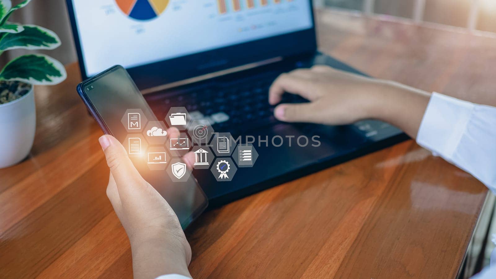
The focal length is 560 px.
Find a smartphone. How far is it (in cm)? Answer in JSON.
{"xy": [126, 123], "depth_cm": 56.8}
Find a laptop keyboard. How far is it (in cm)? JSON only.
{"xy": [228, 104], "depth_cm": 71.5}
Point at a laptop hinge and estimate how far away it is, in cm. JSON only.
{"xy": [210, 75], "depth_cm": 79.5}
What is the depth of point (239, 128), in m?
0.674
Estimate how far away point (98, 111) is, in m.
0.552
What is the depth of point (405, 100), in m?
0.671
